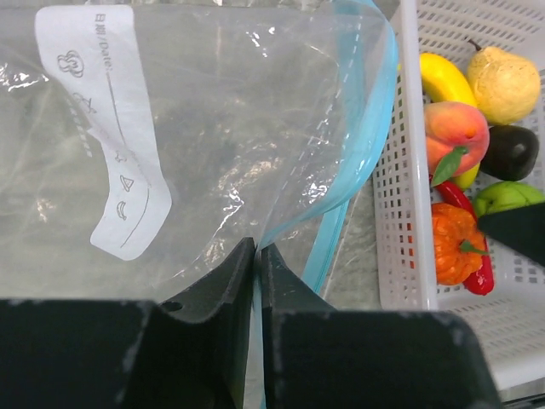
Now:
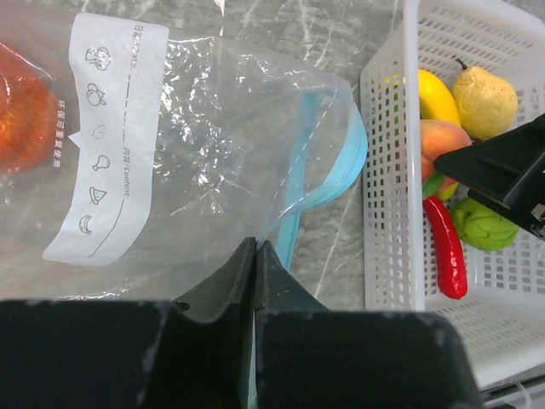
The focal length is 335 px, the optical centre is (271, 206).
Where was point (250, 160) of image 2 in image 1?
[253, 153]
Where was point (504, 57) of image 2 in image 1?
[522, 34]
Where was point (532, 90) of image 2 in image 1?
out of view
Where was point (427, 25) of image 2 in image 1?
[431, 6]
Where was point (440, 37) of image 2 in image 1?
[448, 18]
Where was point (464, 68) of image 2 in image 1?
[478, 49]
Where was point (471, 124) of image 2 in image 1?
[489, 108]
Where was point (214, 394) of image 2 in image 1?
on the gripper
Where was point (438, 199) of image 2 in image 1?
[456, 187]
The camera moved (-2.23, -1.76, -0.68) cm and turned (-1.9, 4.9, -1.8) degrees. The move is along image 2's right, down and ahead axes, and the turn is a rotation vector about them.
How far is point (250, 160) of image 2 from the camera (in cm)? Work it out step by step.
Match in image 1: (253, 153)
Lens distortion: small
Without the rotation = (253, 153) rotated by (1.9, -4.9, 1.8) degrees = (226, 140)
Disparity in x = 226 - 250 = -24 px
Pixels from centre = 226 - 271 = -45 px
Depth = (focal length * move right - pixels from centre * move ahead) / disparity = (335 * (-2.23) - (-45) * (-0.68)) / (-24) = (-747.05 - 30.6) / (-24) = -777.65 / (-24) = 32.4 cm
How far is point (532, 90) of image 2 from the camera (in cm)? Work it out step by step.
Match in image 1: out of view, so can't triangulate
Depth: about 39.5 cm
